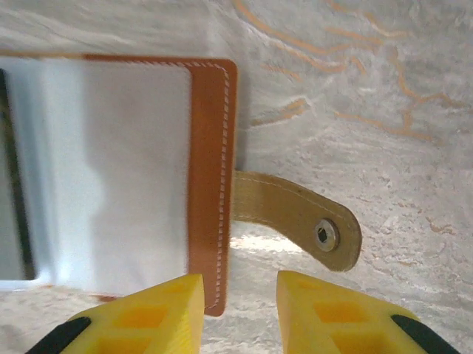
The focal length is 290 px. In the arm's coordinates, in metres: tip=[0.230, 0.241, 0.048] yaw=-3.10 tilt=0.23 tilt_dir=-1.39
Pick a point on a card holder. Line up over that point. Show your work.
Card holder: at (222, 195)
Spot straight below the gripper: (242, 236)
Offset right in the picture ~ -0.007 m
Offset up in the picture ~ 0.023 m
Picture right, in the arm's axes = (cos(yaw), sin(yaw)) = (cos(-3.10), sin(-3.10)) = (-0.999, -0.042)
Picture up, in the arm's axes = (-sin(yaw), cos(yaw)) = (0.042, -0.999)
Move = offset right * picture right + offset up * picture up = -0.007 * (-0.999, -0.042) + 0.023 * (0.042, -0.999) = (0.008, -0.023) m
New position = tip + move = (0.230, 0.241) + (0.008, -0.023) = (0.238, 0.218) m
Length of the move = sqrt(0.008**2 + (-0.023)**2) = 0.024 m
Lined up before the move (within 0.02 m)? 0.024 >= 0.02, so no
